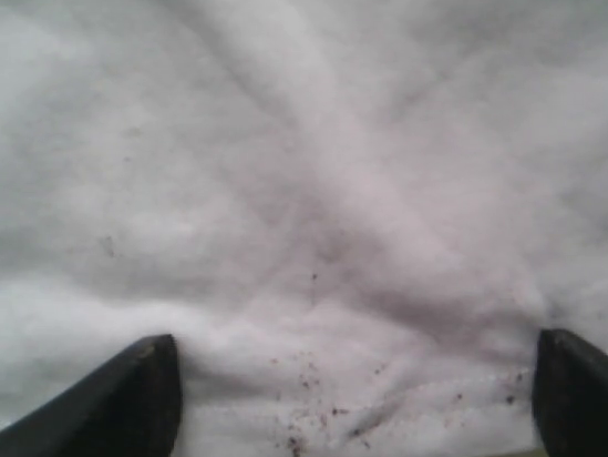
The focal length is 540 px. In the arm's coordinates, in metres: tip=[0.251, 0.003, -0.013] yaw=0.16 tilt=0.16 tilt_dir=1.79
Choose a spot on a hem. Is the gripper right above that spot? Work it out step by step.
Hem: pixel (333, 430)
Spot straight below the gripper: (360, 372)
Offset right in the image ~ -0.006 m
Offset up in the image ~ -0.013 m
Image right, in the arm's axes = (cos(yaw), sin(yaw)) = (cos(0.16), sin(0.16)) = (0.987, 0.159)
Image up, in the arm's axes = (-sin(yaw), cos(yaw)) = (-0.159, 0.987)
Move = offset right * image right + offset up * image up = -0.006 * (0.987, 0.159) + (-0.013) * (-0.159, 0.987) = (-0.004, -0.014) m
Goal = tip + move = (0.251, 0.003) + (-0.004, -0.014) = (0.247, -0.011) m
Distance to move = sqrt((-0.004)**2 + (-0.014)**2) = 0.015 m
Lined up (within 0.02 m)? 0.015 < 0.02, so yes
